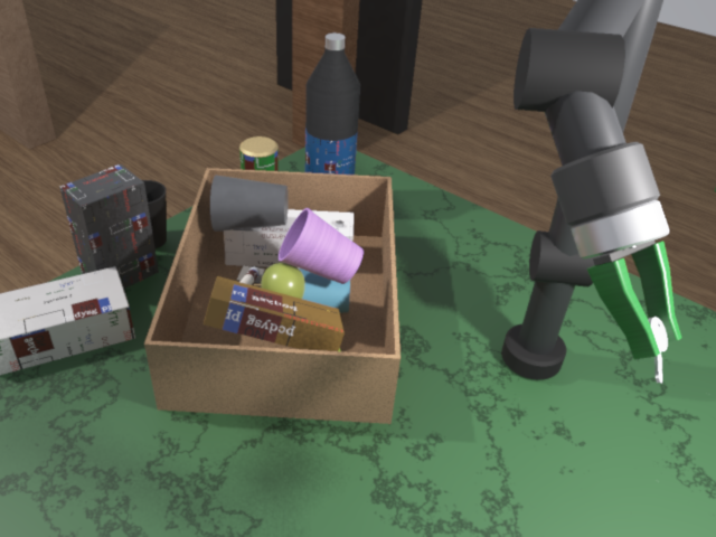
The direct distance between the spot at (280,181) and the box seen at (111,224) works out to 28.2 centimetres.
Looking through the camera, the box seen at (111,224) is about 95.7 centimetres away.
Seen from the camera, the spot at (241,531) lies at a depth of 74.0 centimetres.
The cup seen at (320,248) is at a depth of 89.0 centimetres.
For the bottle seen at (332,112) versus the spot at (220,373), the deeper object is the bottle seen at (332,112).
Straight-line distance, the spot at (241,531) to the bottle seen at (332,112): 64.3 centimetres.
